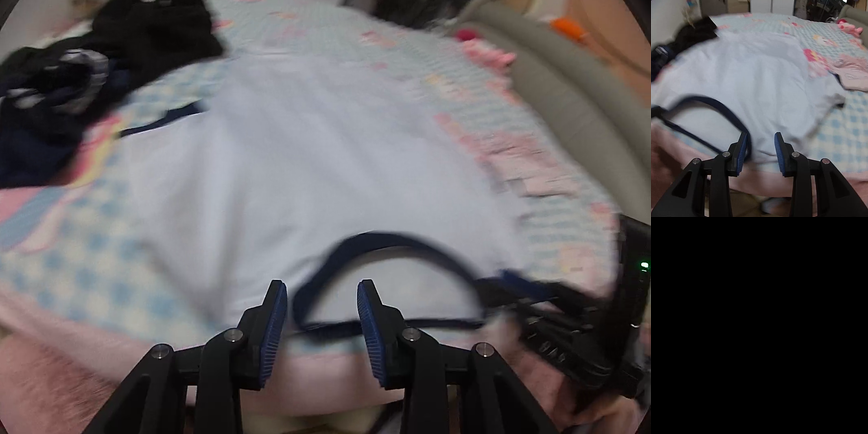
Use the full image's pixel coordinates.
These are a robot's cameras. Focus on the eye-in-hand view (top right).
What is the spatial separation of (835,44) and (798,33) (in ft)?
0.73

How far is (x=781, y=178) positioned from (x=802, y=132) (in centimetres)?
7.0

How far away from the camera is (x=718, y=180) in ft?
0.16

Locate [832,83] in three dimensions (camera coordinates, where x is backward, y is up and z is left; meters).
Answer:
(-0.152, 0.047, -0.138)

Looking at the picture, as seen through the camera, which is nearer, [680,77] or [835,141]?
[835,141]

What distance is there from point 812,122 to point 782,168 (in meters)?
0.09

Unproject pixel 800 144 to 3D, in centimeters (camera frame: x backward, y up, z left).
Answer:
(-12.8, -5.0, -5.8)

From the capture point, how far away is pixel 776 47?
1.020ft

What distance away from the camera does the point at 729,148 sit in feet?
0.28

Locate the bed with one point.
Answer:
(861,120)

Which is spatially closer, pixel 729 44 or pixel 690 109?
pixel 690 109

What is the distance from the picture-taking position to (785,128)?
0.449ft

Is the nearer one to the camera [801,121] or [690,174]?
[690,174]

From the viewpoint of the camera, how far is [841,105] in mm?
160

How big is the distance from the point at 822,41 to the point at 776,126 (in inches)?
21.33

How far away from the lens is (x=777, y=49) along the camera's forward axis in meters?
0.30

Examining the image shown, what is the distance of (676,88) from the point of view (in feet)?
0.61

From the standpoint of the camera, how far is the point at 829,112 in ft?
0.51
